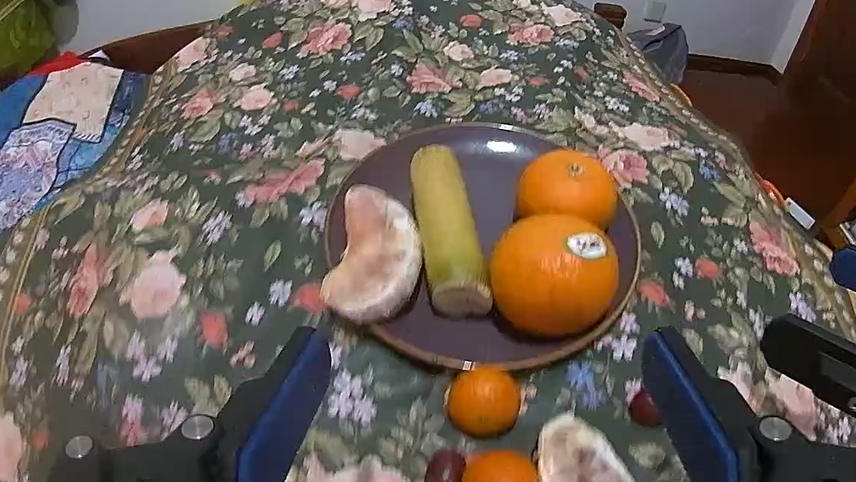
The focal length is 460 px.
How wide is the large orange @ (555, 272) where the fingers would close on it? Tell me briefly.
Looks like 6 centimeters.
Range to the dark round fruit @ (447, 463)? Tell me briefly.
Close to 18 centimeters.
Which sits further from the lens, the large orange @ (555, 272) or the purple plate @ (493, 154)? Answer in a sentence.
My answer is the purple plate.
